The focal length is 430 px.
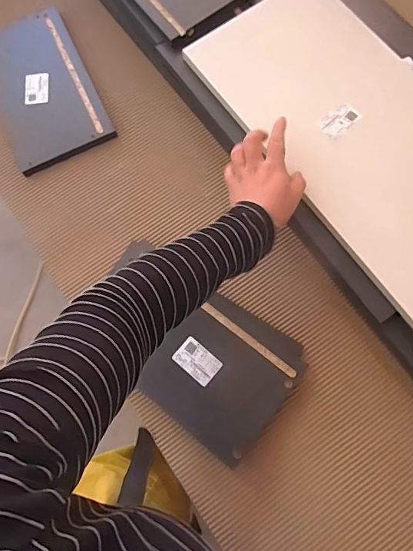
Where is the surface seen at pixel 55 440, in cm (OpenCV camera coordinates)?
(-8.5, 9.2, 24.0)

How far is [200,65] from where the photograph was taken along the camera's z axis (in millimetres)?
678

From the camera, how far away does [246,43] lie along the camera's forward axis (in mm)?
683

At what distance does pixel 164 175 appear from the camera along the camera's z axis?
734mm

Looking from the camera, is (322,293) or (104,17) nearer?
(322,293)

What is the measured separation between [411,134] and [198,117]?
0.344 metres

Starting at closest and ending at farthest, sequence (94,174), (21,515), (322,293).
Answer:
(21,515)
(322,293)
(94,174)

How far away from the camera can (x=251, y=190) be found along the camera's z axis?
54.2cm

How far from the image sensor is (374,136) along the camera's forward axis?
709 millimetres

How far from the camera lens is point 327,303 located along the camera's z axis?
643 millimetres

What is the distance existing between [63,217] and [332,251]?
1.449 feet

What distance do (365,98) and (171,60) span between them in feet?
1.043

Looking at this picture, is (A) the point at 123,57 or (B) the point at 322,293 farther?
(A) the point at 123,57

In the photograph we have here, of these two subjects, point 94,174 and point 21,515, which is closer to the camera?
point 21,515

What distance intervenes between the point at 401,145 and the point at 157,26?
43.1 cm

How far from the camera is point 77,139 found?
2.342 ft

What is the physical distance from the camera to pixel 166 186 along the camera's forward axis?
2.410 feet

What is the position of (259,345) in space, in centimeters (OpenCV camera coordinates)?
(7.4, 9.6, 60.6)

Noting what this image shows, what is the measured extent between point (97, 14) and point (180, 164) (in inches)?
13.15

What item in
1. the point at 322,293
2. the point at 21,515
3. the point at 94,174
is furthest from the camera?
the point at 94,174

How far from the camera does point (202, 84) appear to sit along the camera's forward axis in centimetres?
67.5

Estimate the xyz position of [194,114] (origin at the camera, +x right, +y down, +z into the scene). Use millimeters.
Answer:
(-22, -280, 742)

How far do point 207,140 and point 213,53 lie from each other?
5.23 inches
